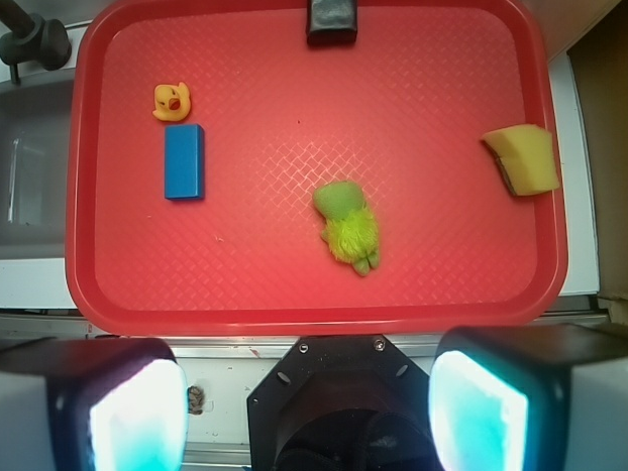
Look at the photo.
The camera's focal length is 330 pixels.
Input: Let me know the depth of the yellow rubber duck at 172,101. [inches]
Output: 10.5 inches from the camera.
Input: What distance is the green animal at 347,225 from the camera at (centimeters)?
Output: Looks like 25.5 centimeters.
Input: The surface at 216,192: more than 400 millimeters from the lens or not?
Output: no
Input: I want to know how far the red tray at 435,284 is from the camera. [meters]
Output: About 0.274 meters.
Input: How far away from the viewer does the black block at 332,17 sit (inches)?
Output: That's 10.6 inches.
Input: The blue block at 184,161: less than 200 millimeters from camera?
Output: no
